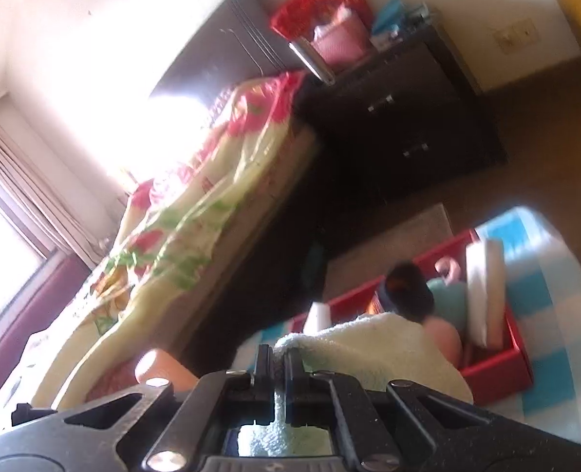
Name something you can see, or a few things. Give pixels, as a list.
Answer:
- white-and-green towel (372, 346)

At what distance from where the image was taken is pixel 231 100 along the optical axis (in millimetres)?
1397

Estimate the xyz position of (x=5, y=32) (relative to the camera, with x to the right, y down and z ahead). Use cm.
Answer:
(-211.5, -164.0, 179.1)

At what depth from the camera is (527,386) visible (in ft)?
0.862

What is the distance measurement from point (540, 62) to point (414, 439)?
1.445 m

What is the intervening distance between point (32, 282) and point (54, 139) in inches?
48.62

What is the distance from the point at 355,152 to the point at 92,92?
1.887 m

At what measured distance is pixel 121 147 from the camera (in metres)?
2.233

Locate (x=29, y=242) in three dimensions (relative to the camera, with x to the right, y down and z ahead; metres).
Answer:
(-2.188, 0.001, 2.491)

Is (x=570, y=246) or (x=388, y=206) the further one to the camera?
(x=388, y=206)

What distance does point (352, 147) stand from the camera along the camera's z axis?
1191 mm

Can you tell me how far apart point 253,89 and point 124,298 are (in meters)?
0.897

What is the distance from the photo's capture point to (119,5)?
1.522 m

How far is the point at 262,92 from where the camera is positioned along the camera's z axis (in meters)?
1.265

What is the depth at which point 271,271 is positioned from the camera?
0.935 meters

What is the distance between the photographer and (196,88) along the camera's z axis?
163.9 centimetres

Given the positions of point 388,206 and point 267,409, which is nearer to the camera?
point 267,409

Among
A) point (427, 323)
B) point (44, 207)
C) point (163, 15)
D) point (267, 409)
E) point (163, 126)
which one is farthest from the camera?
point (44, 207)
